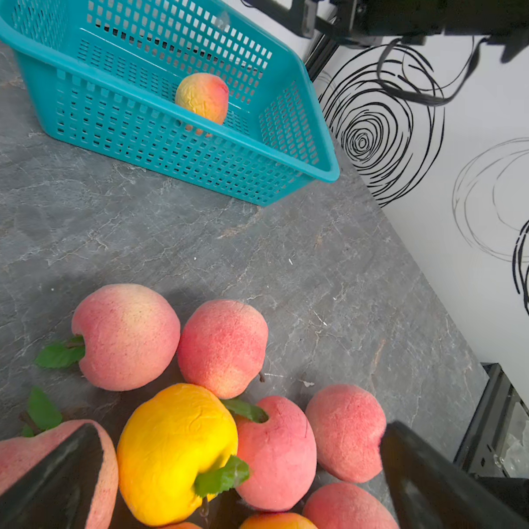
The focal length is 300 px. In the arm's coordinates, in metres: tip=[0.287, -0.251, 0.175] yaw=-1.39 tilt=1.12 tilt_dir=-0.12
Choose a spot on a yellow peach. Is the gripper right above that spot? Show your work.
Yellow peach: pixel (176, 453)
Going straight down, the gripper lands at: (142, 451)
Error right in the image: about 0.018 m
Error up in the image: about -0.001 m
Image right, in the arm's axes = (cos(yaw), sin(yaw)) = (cos(-1.39), sin(-1.39)) = (0.180, -0.984)
Image up, in the arm's axes = (-sin(yaw), cos(yaw)) = (0.984, 0.180)
Move = error right * image right + error up * image up = 0.018 * (0.180, -0.984) + (-0.001) * (0.984, 0.180) = (0.002, -0.018) m
Target = tip + move = (0.287, -0.251) + (0.002, -0.018) = (0.289, -0.269) m
Distance to move = sqrt(0.002^2 + (-0.018)^2) = 0.018 m
Lined up (within 0.02 m)? 0.018 < 0.02, so yes
